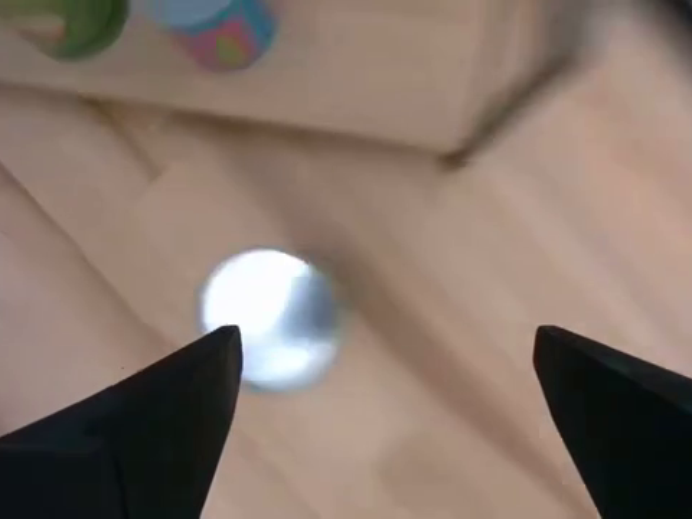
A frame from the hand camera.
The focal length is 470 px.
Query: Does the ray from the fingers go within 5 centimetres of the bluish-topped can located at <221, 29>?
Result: No.
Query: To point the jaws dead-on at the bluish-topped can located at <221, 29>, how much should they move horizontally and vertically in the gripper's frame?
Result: Left: 7.5 centimetres; up: 8.2 centimetres.
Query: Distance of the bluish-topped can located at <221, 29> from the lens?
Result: 23.0 centimetres.
